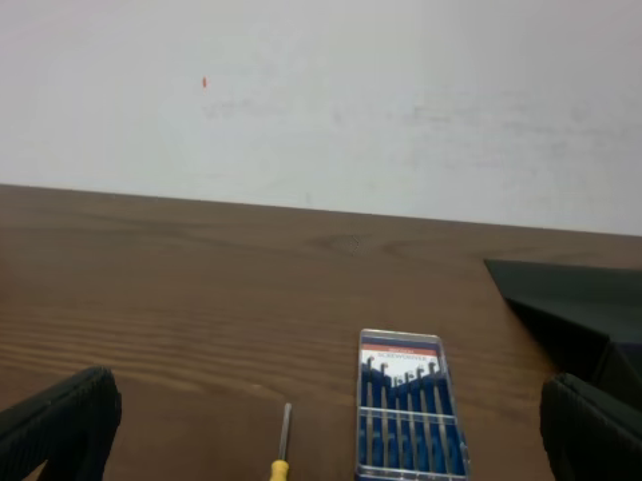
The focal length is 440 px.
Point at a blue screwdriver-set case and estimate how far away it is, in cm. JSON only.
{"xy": [411, 441], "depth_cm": 28.0}
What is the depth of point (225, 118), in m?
0.584
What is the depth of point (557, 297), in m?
0.458
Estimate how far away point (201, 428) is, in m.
0.296
